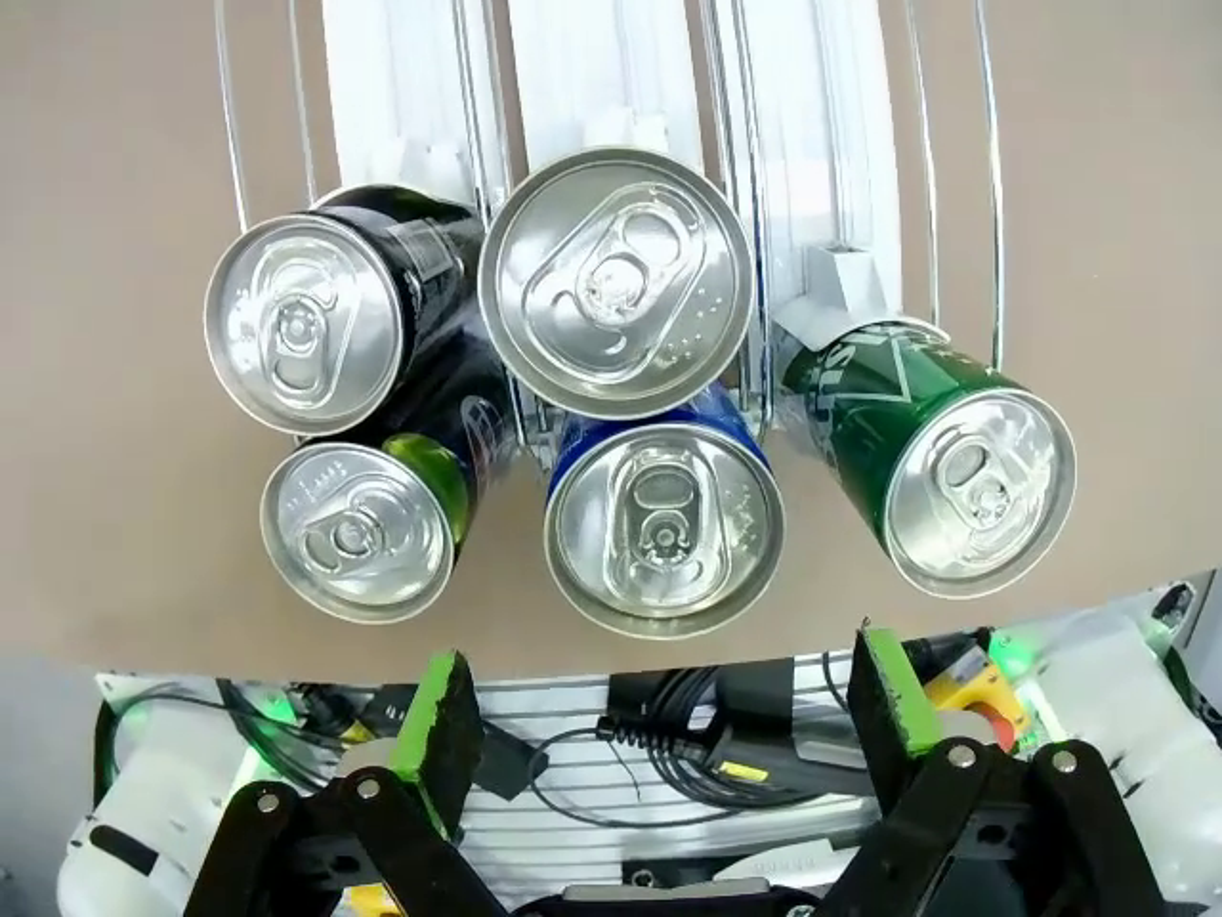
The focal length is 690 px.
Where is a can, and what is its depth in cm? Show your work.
Position in the image: (617, 287)
Endpoints: (478, 283), (753, 283)
Size in the image = 753 - 478 = 275 px
Actual size ≈ 5.1 cm
Depth = focal length × actual size / size in the image = 690 × 5.1 / 275 = 12.8 cm
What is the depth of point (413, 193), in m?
0.189
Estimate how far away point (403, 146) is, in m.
0.234
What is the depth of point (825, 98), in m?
0.227
